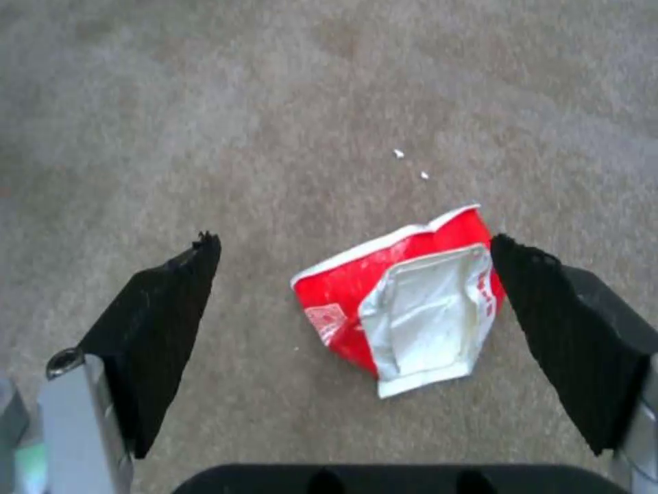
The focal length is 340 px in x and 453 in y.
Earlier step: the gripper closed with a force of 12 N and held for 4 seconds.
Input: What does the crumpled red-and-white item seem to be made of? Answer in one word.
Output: Plastic
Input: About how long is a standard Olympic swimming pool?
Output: 50 metres
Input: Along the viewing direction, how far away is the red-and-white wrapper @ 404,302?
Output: 21.6cm.
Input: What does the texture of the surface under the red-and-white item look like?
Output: Mottled and speckled
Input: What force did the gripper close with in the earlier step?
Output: 12 N
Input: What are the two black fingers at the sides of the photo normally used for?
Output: Gripping objects
